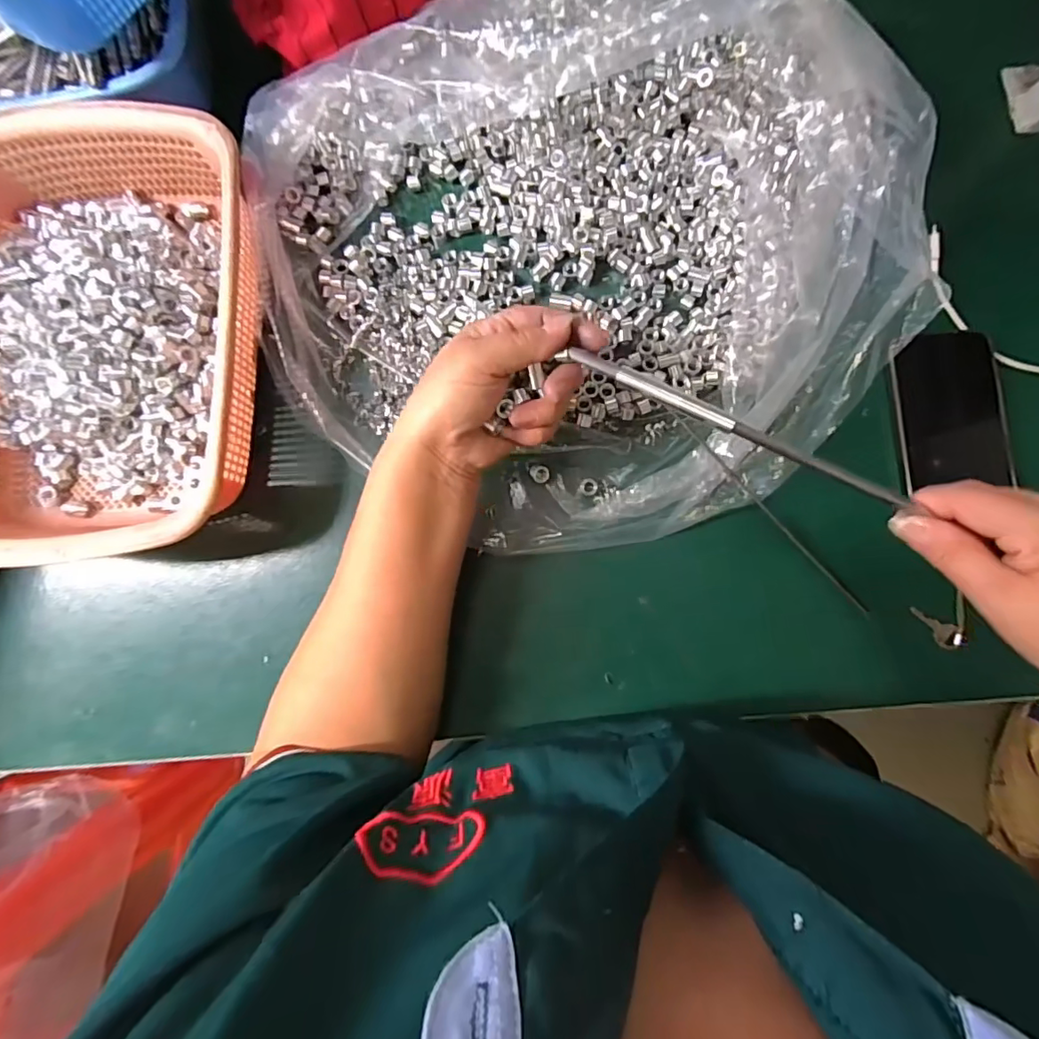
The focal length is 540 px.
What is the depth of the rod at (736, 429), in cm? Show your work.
Edges: (568, 350), (903, 507)
Actual size ≈ 21.5 cm
Size in the image = sqrt((903 - 568)^2 + (507 - 350)^2) = 370 px
Depth = focal length * actual size / size in the image = 540 * 21.5 / 370 = 31.4 cm
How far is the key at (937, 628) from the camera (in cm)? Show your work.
Edges: (911, 614), (963, 635)
Actual size ≈ 4.0 cm
Size in the image = sqrt((963 - 911)^2 + (635 - 614)^2) = 56 px
Depth = focal length * actual size / size in the image = 540 * 4.0 / 56 = 38.6 cm
